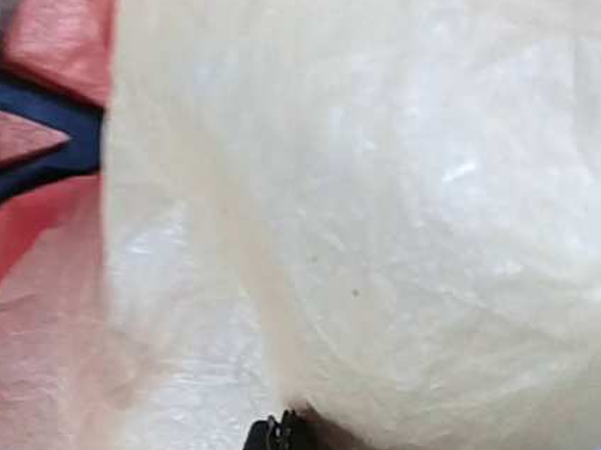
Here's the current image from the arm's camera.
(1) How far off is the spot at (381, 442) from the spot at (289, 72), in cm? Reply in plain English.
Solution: The direct distance between the spot at (289, 72) and the spot at (381, 442) works out to 8.6 centimetres.
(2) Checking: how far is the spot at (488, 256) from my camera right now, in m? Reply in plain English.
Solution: The distance from the camera to the spot at (488, 256) is 0.090 metres.
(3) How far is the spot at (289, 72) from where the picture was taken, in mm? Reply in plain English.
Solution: Looking through the camera, the spot at (289, 72) is about 109 millimetres away.
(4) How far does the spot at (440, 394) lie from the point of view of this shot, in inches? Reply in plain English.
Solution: Looking through the camera, the spot at (440, 394) is about 3.7 inches away.
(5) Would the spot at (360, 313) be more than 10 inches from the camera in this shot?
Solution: no
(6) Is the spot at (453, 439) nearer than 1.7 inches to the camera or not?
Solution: no
